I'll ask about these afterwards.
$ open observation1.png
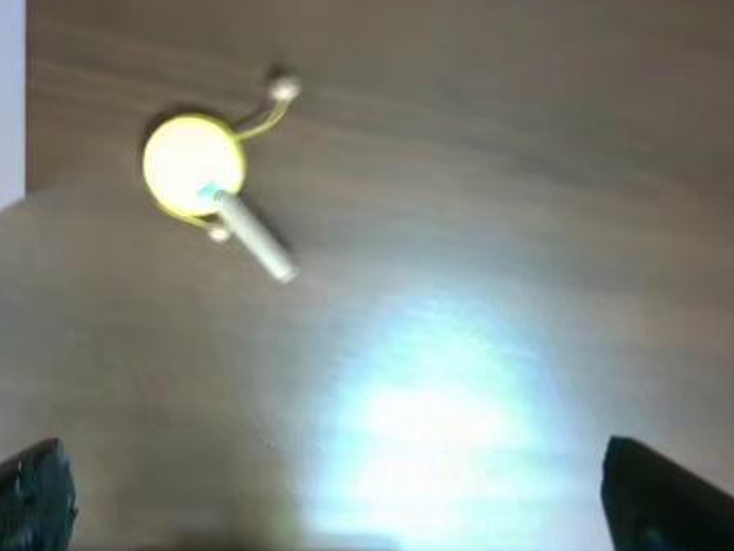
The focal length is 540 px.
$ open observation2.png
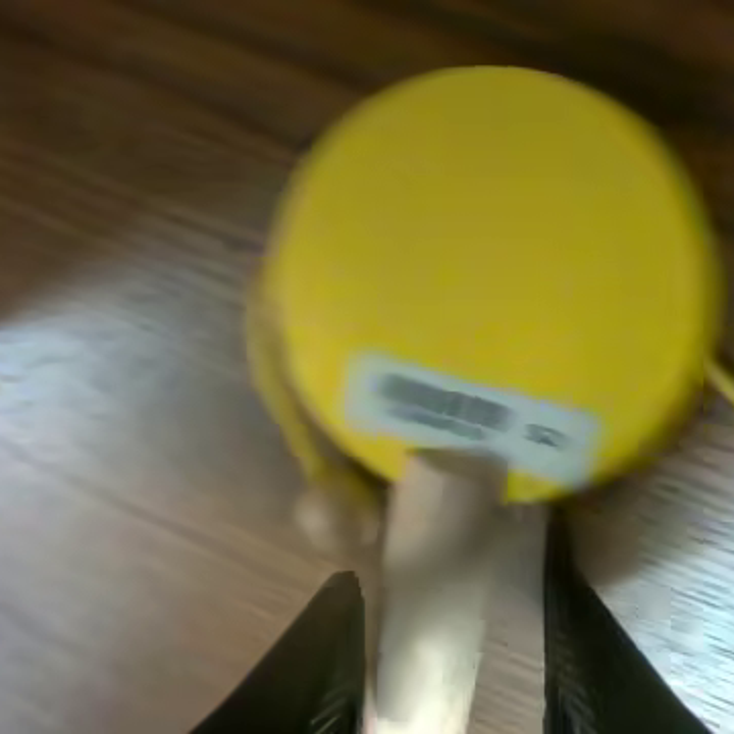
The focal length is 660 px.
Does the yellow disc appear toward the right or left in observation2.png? right
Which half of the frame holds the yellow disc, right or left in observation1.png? left
